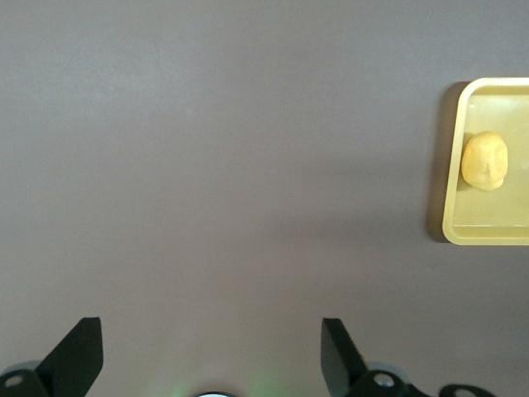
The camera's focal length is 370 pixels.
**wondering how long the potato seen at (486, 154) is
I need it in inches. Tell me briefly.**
Roughly 3.6 inches at its longest.

